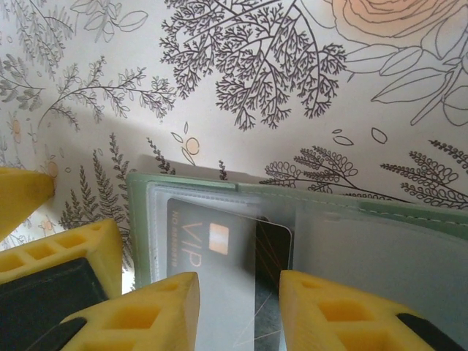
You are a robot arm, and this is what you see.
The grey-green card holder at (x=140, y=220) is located 6.7 centimeters from the end effector's fingertips.
